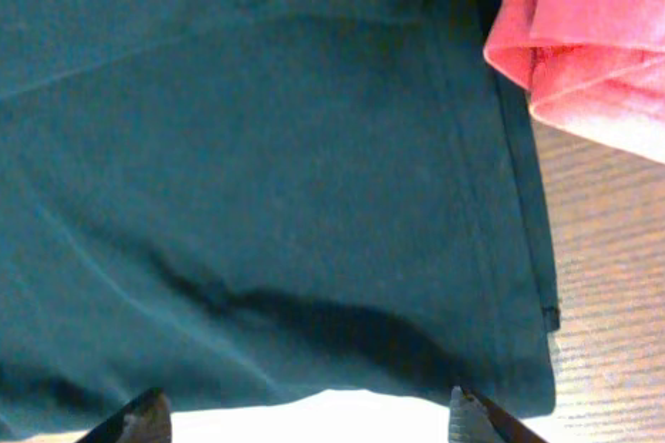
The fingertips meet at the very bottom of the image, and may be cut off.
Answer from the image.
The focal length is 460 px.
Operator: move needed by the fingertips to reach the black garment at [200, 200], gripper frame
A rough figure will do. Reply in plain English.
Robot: Looks like 5 centimetres to the left, 1 centimetre up and 11 centimetres forward.
